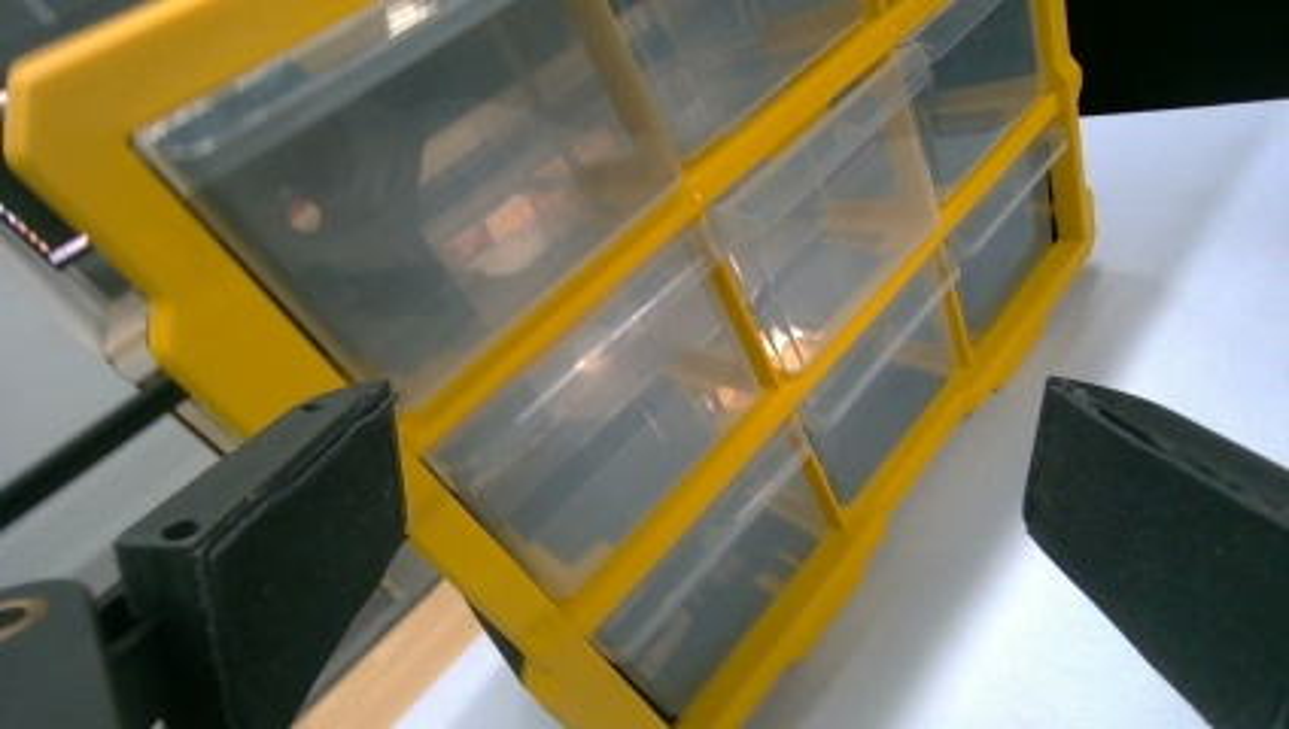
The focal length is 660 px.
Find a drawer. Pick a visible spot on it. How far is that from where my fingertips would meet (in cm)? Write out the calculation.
Where the fingertips would meet: at (701, 408), depth: about 11.4 cm
Drawer: at (570, 454), depth: about 21.5 cm
Ahead = object depth - fingertip depth = 21.5 - 11.4 = 10.1 cm
Right of the fingertips: about -3.4 cm
Down from the fingertips: about 2.2 cm
Distance = sqrt(ahead^2 + right^2 + down^2) = sqrt(10.1^2 + (-3.4)^2 + 2.2^2) = 10.9 cm
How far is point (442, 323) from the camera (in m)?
0.172
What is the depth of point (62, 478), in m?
0.838
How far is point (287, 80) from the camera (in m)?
0.136
